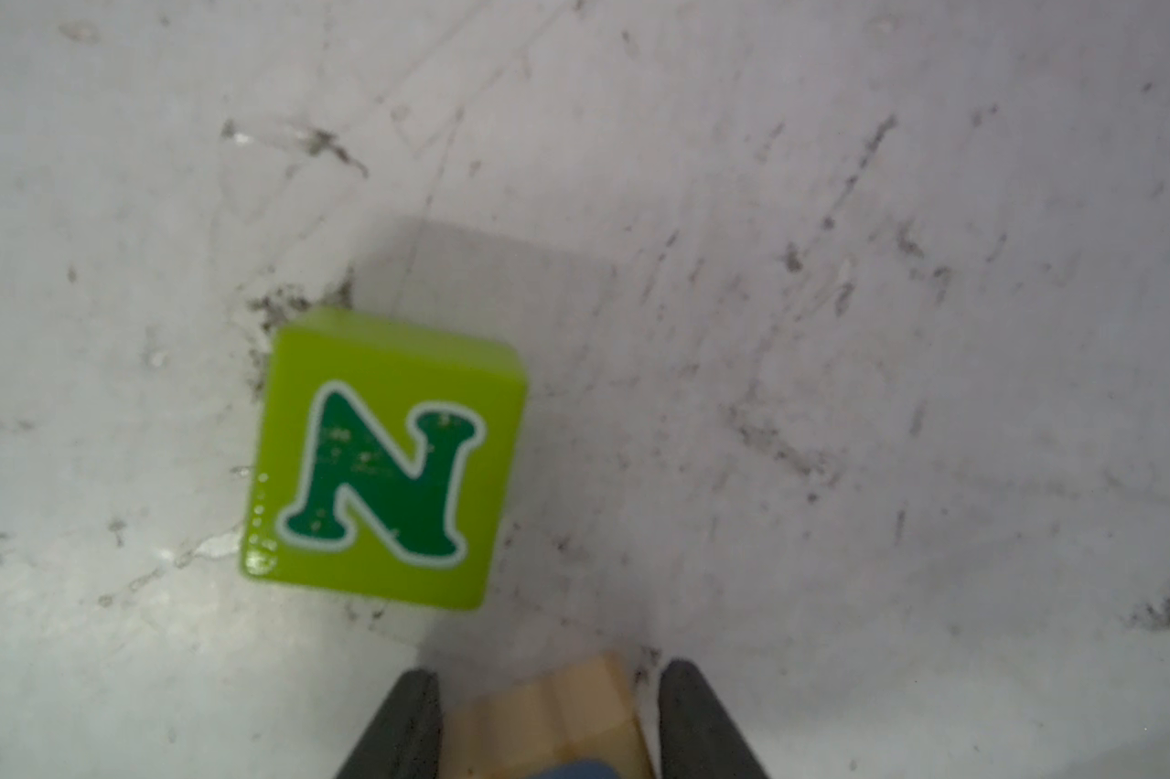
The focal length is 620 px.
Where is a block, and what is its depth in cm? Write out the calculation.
Pixel: (392, 410)
Opposite edges: (260, 437), (506, 478)
Apparent size = √((506 − 260)² + (478 − 437)²) = 249 px
True size ≈ 2.9 cm
Depth = focal length × true size / apparent size = 620 × 2.9 / 249 = 7.2 cm
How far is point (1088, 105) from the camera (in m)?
0.101
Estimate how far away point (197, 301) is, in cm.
8.7
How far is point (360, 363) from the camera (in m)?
0.071
